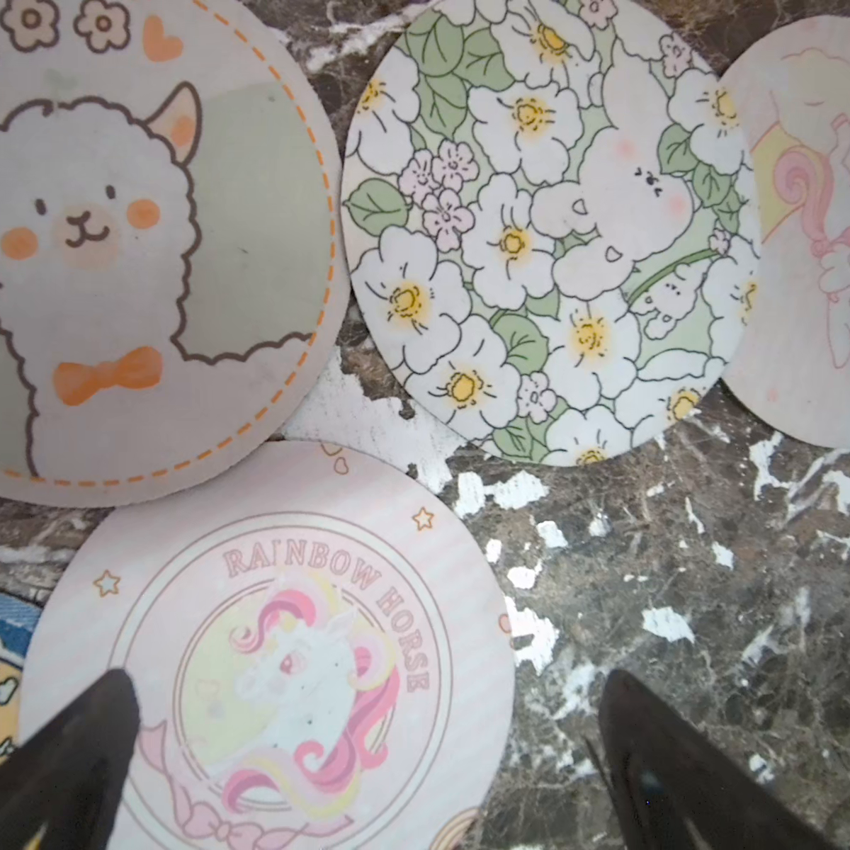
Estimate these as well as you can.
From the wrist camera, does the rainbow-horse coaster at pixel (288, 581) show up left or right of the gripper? left
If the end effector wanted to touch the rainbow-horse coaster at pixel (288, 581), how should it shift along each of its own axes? left: 3.0 cm, then down: 4.1 cm, then forward: 7.1 cm
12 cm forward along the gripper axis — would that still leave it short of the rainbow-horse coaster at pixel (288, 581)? no
